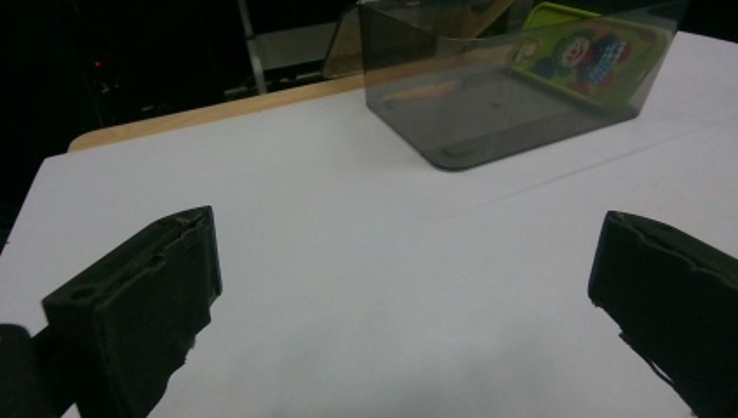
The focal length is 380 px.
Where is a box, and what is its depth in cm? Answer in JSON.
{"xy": [498, 75], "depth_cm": 25.1}
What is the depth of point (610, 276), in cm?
8.2
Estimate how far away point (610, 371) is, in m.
0.165
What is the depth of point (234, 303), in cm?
20.3
